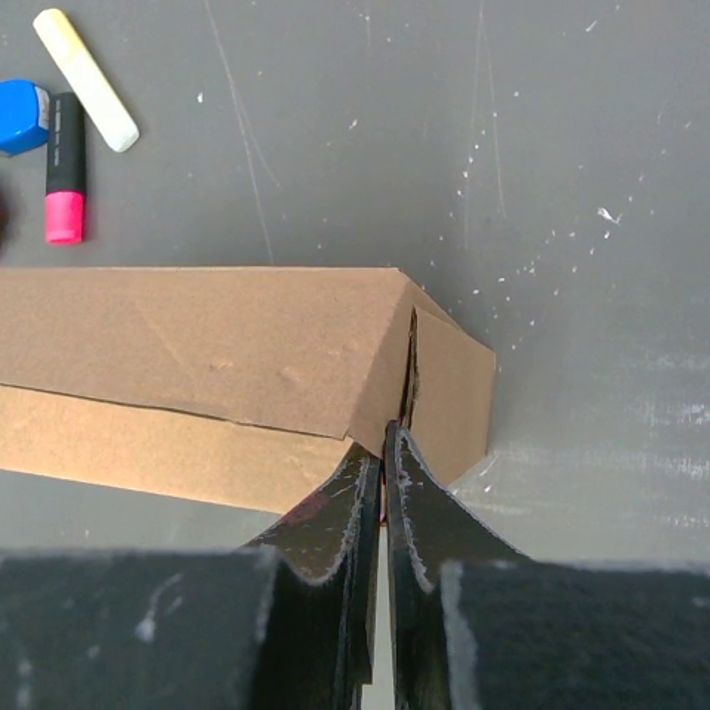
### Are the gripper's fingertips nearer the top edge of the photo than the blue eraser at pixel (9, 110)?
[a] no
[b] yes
[a] no

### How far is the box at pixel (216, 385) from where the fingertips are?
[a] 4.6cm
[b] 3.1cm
[a] 4.6cm

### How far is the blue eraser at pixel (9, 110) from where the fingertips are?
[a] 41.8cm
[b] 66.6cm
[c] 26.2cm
[a] 41.8cm

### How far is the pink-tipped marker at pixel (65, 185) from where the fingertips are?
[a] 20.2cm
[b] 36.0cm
[b] 36.0cm

